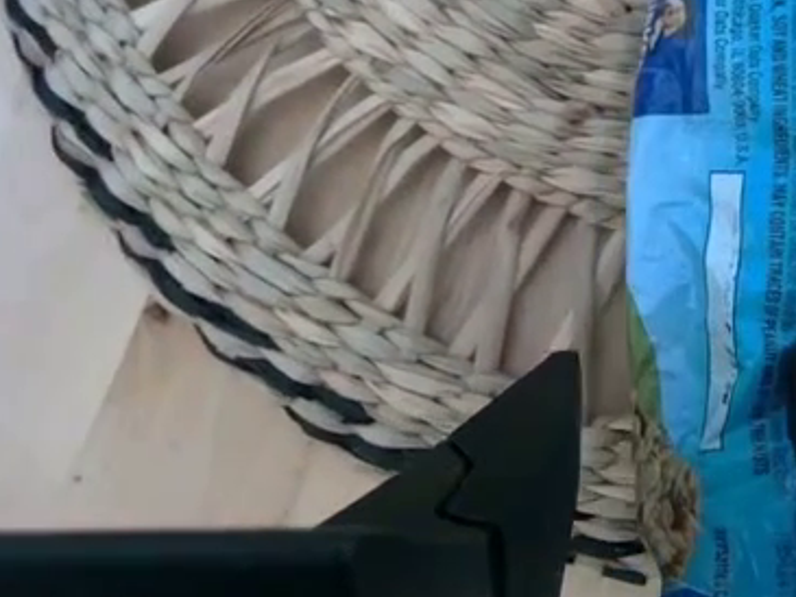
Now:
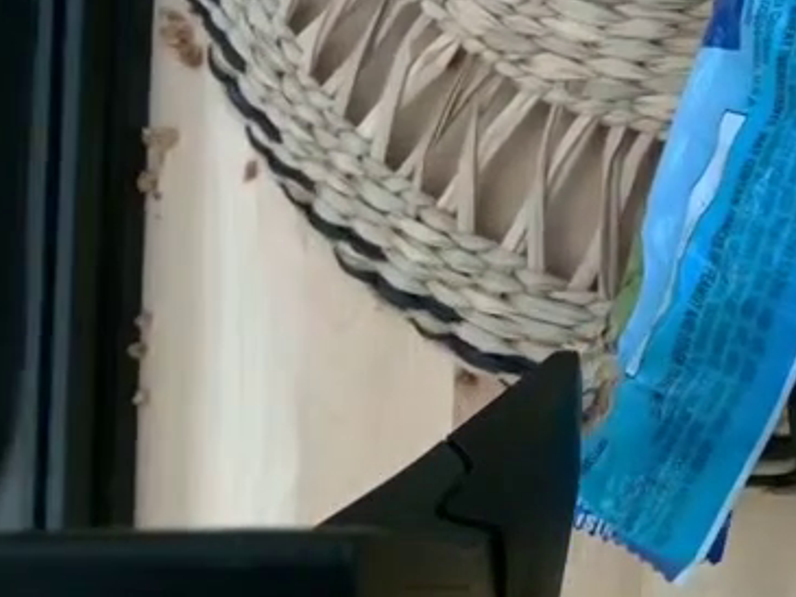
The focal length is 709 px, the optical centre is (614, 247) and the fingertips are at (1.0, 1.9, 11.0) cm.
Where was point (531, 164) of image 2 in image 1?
[308, 122]
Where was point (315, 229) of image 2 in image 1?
[37, 98]
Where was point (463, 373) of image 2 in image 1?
[155, 306]
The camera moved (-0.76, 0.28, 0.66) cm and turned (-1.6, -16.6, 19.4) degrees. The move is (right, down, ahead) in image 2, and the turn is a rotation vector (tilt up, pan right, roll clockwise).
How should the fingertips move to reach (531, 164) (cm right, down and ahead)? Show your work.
In image 1: (308, 122)
Lens distortion: small
Corrected for the turn = (308, 122) rotated by (1.6, 16.6, -19.4) degrees = (501, 180)
Disparity in x = 501 - 531 = -30 px
Pixels from centre = 501 - 614 = -113 px
Depth = (focal length * move right - pixels from centre * move ahead) / disparity = (709 * (-0.76) - (-113) * 0.66) / (-30) = (-538.84 - (-74.58)) / (-30) = -464.26 / (-30) = 15.5 cm
Right of the camera = (x - centre x) * depth / focal length = (531 - 614) * 15.5 / 709 = -1.8 cm
Down from the camera = (y - centre y) * depth / focal length = (164 - 247) * 15.5 / 709 = -1.8 cm
From the fingertips = (right, down, depth) - fingertips = (-1.8, -1.8, 15.5) - (1.0, 1.9, 11.0) = (-2.8, -3.7, 4.5) cm
Between the fingers? no
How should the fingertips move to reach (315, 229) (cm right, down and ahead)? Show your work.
In image 1: (37, 98)
Lens distortion: small, but the parallax is too slight for a reliable depth
Depth by eye: about 18.0 cm
Right of the camera = (x - centre x) * depth / focal length = (315 - 614) * 18.0 / 709 = -7.6 cm
Down from the camera = (y - centre y) * depth / focal length = (229 - 247) * 18.0 / 709 = -0.5 cm
From the fingertips = (right, down, depth) - fingertips = (-7.6, -0.5, 18.0) - (1.0, 1.9, 11.0) = (-8.6, -2.4, 7.0) cm
Between the fingers? no
